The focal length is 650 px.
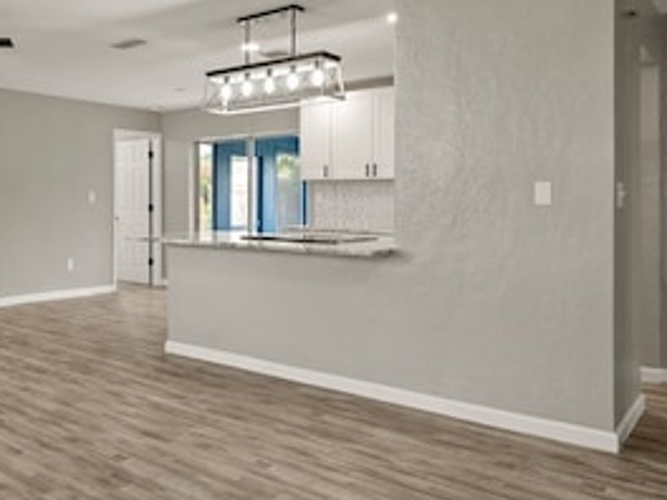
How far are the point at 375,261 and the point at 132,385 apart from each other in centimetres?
180

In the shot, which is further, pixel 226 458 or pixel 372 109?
pixel 372 109

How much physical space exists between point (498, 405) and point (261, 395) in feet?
4.47

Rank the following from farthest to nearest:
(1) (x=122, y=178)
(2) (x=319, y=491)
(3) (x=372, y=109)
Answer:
1. (1) (x=122, y=178)
2. (3) (x=372, y=109)
3. (2) (x=319, y=491)

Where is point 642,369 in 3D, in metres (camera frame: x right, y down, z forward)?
(2.05, 0.81, 5.37)

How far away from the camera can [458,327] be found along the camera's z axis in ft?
13.5

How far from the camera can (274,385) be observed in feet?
14.9

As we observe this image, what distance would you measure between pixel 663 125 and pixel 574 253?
1.96m

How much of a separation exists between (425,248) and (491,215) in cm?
42

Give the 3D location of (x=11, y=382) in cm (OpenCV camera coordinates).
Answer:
(-221, 92, 415)

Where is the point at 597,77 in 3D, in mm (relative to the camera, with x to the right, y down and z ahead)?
(1263, -894, 3712)

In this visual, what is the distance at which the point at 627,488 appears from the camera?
3.33m

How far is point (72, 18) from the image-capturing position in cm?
439

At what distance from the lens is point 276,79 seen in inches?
182

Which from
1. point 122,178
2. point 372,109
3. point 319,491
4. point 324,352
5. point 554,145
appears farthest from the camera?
point 122,178

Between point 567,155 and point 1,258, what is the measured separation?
602 centimetres

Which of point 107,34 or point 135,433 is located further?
point 107,34

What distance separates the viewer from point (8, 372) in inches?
172

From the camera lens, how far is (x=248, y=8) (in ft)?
14.6

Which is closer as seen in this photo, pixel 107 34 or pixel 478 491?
pixel 478 491

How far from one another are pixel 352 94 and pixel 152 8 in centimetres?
298

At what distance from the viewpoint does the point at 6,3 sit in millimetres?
3937

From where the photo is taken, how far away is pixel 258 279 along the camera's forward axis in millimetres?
4796
